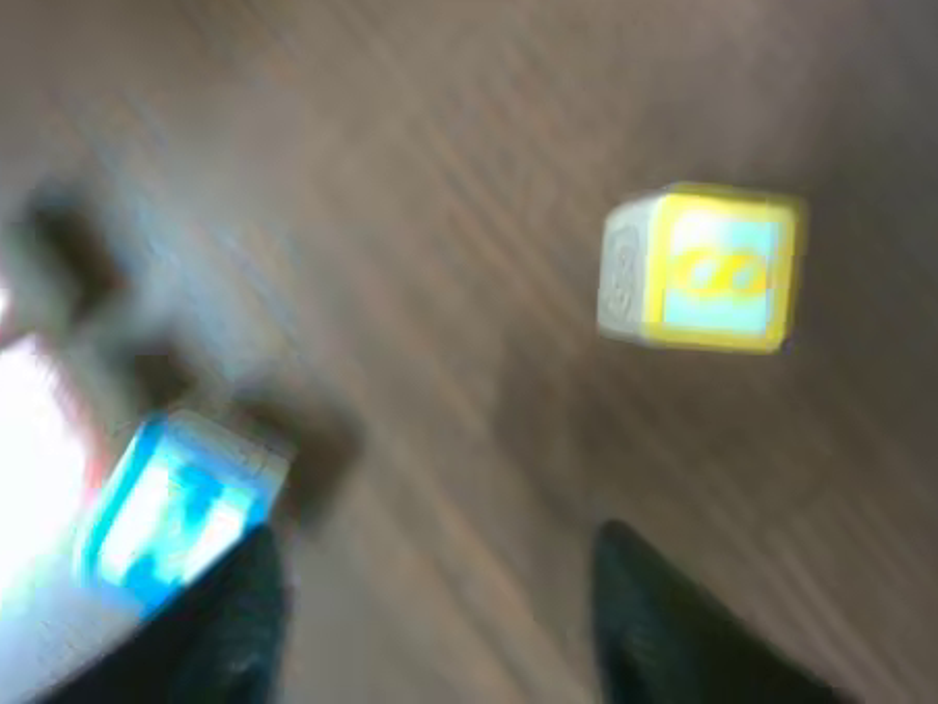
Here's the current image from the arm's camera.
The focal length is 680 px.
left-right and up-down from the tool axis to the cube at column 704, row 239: right: 5.6 cm and up: 3.1 cm
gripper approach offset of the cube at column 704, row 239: 5.9 cm
